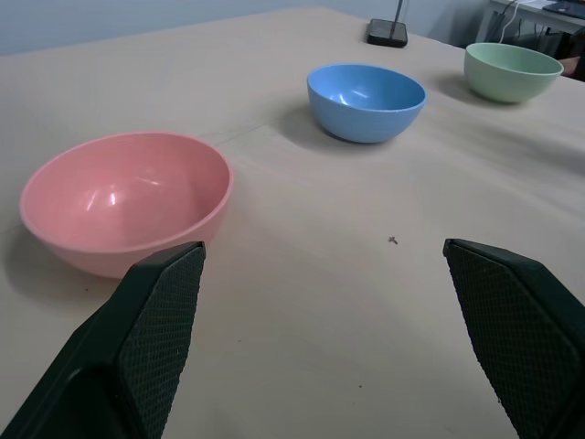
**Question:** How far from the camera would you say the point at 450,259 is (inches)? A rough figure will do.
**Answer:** Its depth is about 4 in.

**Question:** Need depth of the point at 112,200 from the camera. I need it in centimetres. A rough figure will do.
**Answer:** About 29 cm.

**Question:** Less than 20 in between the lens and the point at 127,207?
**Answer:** yes

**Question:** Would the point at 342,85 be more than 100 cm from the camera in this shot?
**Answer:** no

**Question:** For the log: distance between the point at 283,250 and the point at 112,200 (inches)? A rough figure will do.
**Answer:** Straight line: 6 in.

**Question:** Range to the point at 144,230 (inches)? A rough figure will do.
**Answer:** Approximately 11 in.

